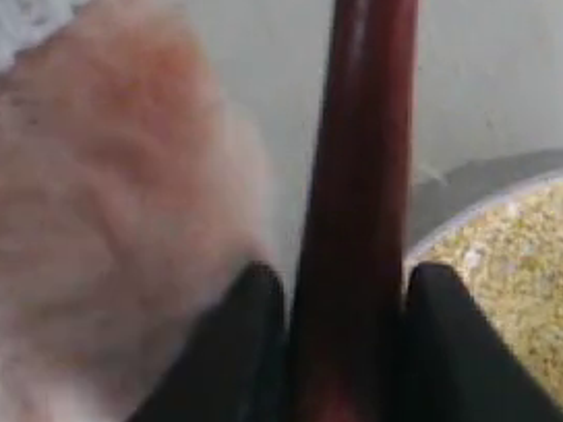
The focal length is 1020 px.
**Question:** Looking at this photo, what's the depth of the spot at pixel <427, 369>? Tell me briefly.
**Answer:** The spot at pixel <427, 369> sits 9.6 centimetres from the camera.

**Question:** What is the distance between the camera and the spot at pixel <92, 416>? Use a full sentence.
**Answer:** The spot at pixel <92, 416> has a depth from the camera of 11.0 centimetres.

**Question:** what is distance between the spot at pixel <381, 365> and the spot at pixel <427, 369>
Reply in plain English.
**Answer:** Straight-line distance, the spot at pixel <381, 365> to the spot at pixel <427, 369>: 1.4 centimetres.

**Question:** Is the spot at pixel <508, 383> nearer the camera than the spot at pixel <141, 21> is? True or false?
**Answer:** True

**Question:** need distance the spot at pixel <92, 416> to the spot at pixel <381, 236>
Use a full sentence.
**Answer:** Going straight from the spot at pixel <92, 416> to the spot at pixel <381, 236> covers 3.5 centimetres.

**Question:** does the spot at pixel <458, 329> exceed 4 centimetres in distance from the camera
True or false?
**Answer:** True

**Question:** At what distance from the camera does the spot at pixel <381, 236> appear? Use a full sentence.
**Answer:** The distance from the camera to the spot at pixel <381, 236> is 10.6 centimetres.

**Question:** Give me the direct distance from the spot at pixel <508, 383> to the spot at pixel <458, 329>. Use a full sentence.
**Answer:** The direct distance between the spot at pixel <508, 383> and the spot at pixel <458, 329> works out to 1.0 centimetres.

